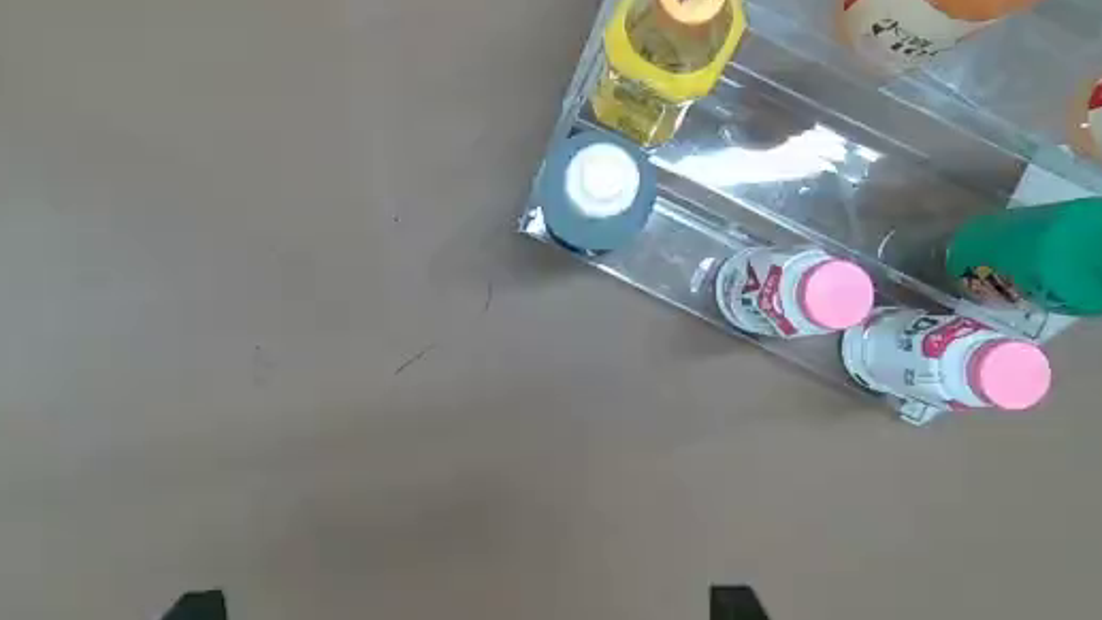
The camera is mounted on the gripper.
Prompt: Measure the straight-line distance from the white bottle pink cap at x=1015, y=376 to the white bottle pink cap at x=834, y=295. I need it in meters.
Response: Roughly 0.111m in a straight line.

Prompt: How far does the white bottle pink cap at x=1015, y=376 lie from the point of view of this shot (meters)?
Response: That's 0.455m.

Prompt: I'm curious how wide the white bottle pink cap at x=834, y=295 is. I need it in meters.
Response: I'd estimate 0.041m.

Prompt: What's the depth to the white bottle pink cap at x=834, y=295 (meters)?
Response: Estimated at 0.456m.

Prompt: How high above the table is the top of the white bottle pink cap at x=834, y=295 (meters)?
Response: It reaches 0.202m.

